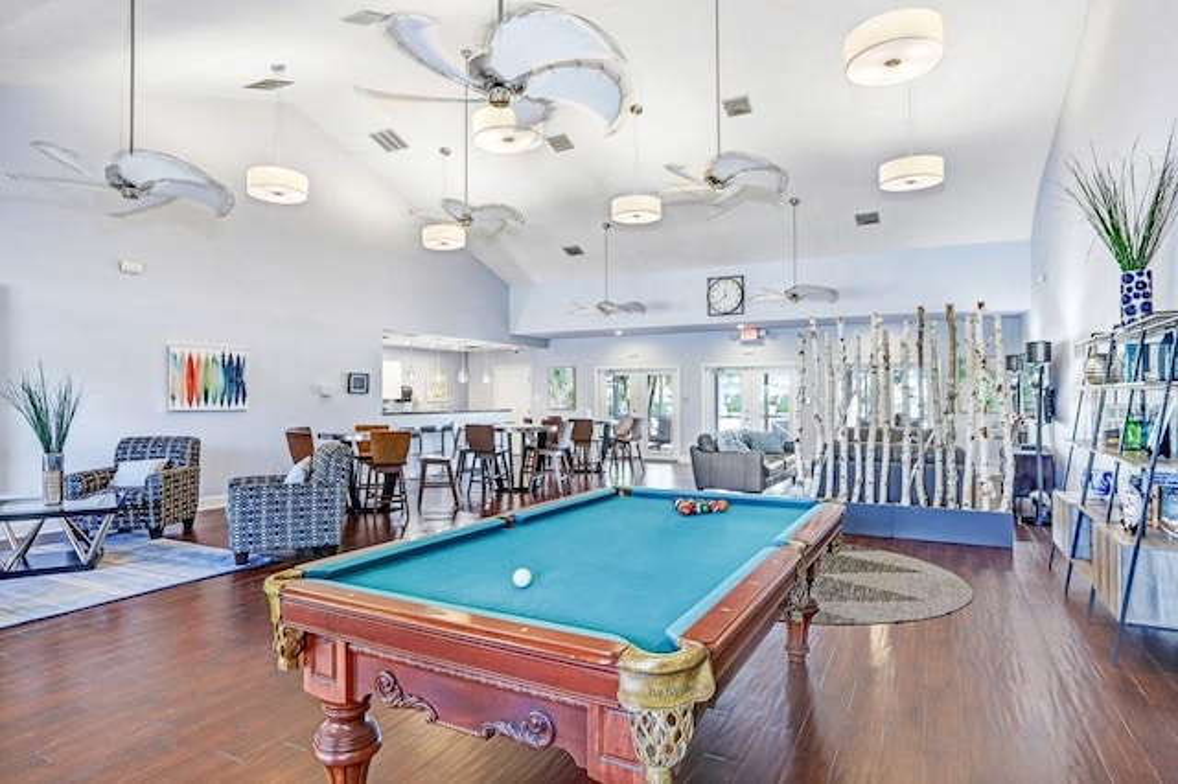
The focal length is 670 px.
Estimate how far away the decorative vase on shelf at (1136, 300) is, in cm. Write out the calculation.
Opposite edges: (1134, 269), (1135, 321)
Real size ≈ 32.0 cm
Size in the image = √((1135 - 1134)² + (321 - 269)²) = 52 px
Distance from the camera = focal length × real size / size in the image = 670 × 32.0 / 52 = 412.3 cm
